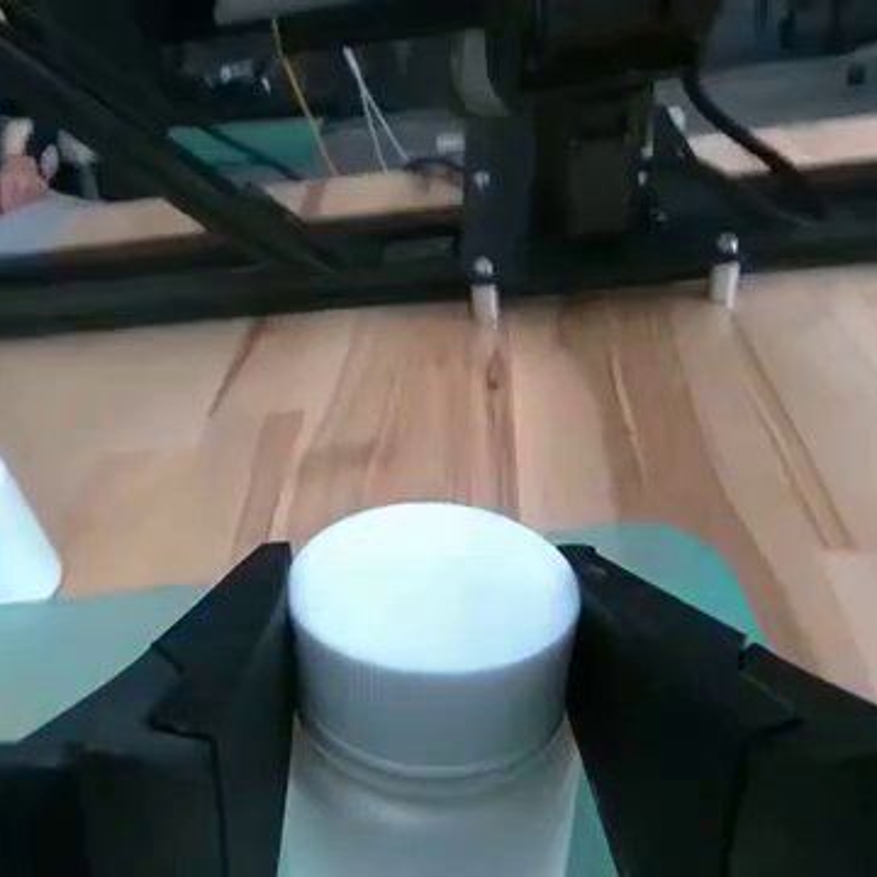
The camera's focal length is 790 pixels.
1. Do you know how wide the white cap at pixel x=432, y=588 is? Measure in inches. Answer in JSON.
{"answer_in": 1.2}
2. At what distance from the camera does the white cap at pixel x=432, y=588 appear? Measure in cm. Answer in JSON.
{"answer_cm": 9.1}
